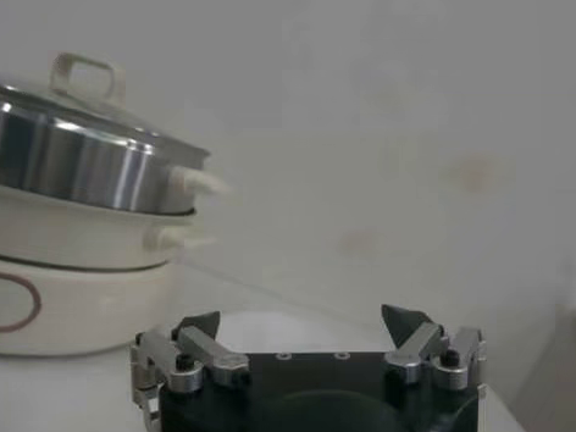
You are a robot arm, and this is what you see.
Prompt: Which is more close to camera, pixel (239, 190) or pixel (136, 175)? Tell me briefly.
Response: Looks like pixel (136, 175).

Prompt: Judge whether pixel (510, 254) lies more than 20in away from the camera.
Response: yes

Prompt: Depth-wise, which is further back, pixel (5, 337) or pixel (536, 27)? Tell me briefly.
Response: Pixel (536, 27) is farther.

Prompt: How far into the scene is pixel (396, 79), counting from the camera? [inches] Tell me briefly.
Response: Roughly 28.3in from the viewpoint.

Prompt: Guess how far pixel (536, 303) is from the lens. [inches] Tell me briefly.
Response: I'd say 28.1in.

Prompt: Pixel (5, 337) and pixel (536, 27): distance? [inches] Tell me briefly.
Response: Around 34.1in.

